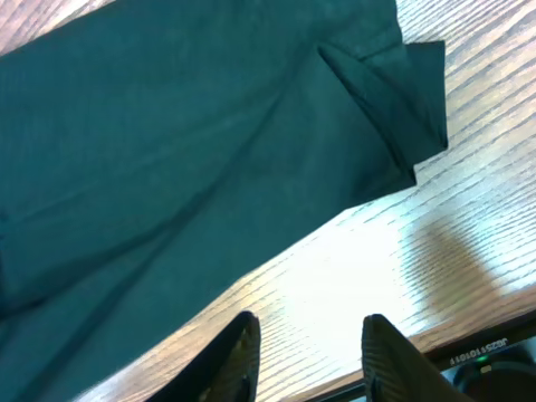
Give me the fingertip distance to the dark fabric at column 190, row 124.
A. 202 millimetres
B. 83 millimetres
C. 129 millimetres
A
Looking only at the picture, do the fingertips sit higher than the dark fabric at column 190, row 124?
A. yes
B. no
B
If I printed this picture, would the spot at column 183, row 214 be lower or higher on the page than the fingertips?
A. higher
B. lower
A
